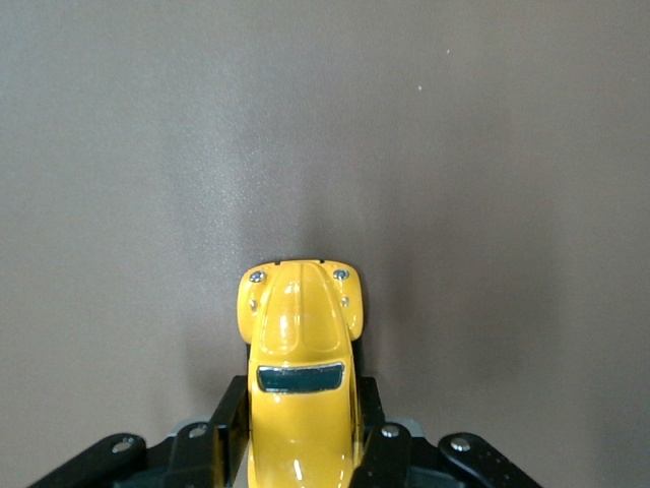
Depth of the spot at 147,415 from the viewer?
A. 31.2 centimeters B. 60.1 centimeters C. 115.7 centimeters D. 16.2 centimeters
D. 16.2 centimeters
Less than 30 centimeters between the lens and the spot at 25,358?
A. Yes B. No
A. Yes
How far is the spot at 558,467 away from the yellow beetle car @ 302,356?
A. 8.2 centimeters B. 12.5 centimeters
B. 12.5 centimeters
Determine whether the spot at 534,242 is positioned at a distance of less than 7 centimeters from the camera.
A. Yes B. No
B. No
Give the range difference of the spot at 50,83 relative to the yellow beetle car @ 302,356.
2.3 centimeters
How far does the camera sit from the spot at 558,467?
A. 10.1 centimeters B. 16.6 centimeters C. 27.3 centimeters
B. 16.6 centimeters
How far is the spot at 63,136 from me, looking through this camera?
A. 29.5 centimeters B. 15.6 centimeters
B. 15.6 centimeters
Distance from camera to the spot at 559,49: does it exceed 9.2 centimeters?
A. Yes B. No
A. Yes
